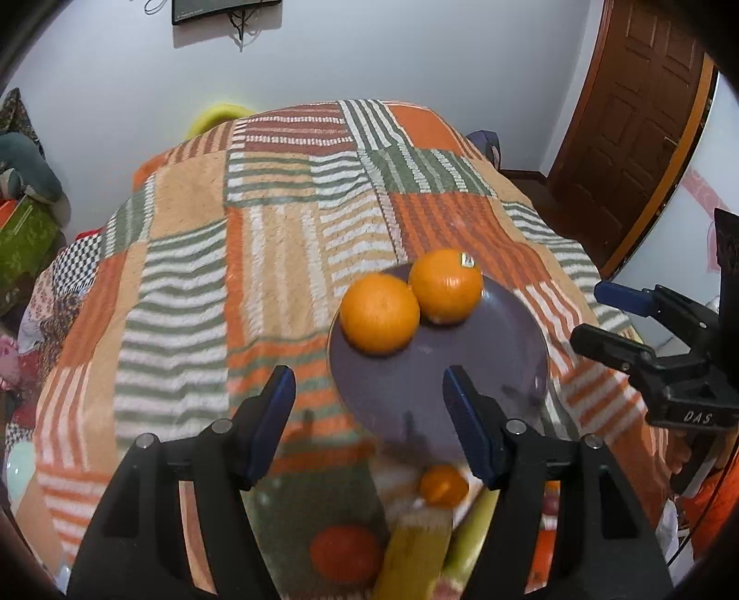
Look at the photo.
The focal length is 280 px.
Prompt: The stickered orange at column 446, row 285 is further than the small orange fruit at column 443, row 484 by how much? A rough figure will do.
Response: It's 8 cm deeper.

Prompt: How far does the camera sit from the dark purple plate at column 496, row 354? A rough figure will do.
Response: 24 cm, roughly.

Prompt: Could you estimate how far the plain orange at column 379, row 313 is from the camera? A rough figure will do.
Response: It's 21 cm away.

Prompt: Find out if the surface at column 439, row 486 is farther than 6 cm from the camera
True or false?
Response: true

